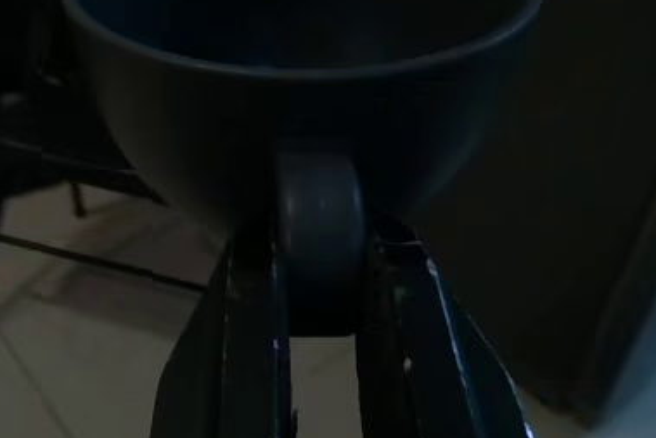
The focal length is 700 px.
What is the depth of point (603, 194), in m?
0.897
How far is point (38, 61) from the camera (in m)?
0.987
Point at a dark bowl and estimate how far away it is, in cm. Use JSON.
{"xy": [250, 30], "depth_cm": 17.9}
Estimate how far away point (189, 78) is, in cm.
9.8
